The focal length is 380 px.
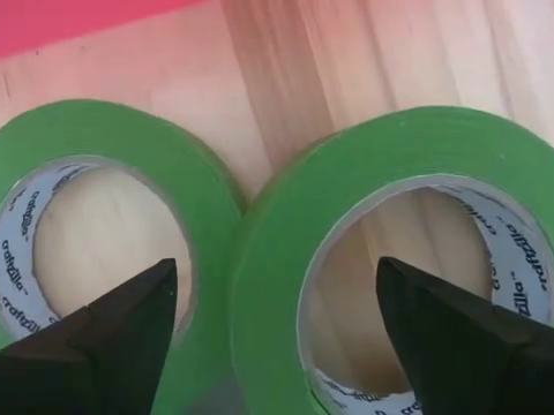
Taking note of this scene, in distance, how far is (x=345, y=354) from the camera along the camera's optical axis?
0.151 m

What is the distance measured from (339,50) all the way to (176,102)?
2.59 inches

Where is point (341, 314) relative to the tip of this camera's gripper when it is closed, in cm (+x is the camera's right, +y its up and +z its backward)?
(2.4, -2.3, -4.0)

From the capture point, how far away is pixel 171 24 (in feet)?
0.470

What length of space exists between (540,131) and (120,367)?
155 mm

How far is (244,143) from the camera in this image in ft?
0.478

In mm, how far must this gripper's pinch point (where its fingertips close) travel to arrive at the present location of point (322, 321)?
51

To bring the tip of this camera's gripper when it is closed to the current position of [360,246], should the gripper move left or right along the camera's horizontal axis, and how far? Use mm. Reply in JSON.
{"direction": "right", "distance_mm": 31}

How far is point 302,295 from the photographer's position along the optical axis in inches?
4.10

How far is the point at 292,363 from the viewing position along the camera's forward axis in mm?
106

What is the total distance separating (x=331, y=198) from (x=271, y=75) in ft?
0.215

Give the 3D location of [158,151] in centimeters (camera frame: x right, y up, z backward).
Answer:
(-3.9, 1.9, -12.2)

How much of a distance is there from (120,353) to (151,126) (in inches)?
3.09

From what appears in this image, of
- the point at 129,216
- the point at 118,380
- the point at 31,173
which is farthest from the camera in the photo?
the point at 129,216

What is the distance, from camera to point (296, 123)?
14.4 cm

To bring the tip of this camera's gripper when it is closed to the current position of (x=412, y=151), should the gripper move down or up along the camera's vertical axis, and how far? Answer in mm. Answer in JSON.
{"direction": "up", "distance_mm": 34}

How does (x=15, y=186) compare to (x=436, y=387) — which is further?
(x=15, y=186)

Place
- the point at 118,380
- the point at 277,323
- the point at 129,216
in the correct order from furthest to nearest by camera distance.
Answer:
the point at 129,216
the point at 277,323
the point at 118,380

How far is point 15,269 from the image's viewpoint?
14.2 cm

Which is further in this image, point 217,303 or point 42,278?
point 42,278

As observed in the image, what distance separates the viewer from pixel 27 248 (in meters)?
0.149

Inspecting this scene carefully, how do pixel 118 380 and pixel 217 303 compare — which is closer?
pixel 118 380

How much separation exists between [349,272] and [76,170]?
0.113 m

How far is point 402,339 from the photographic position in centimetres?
9.5

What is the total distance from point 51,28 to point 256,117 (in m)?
0.086

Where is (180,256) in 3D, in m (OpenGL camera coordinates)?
(-0.040, -0.020, -0.151)

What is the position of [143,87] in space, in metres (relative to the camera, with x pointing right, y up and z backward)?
(-0.054, 0.048, -0.146)
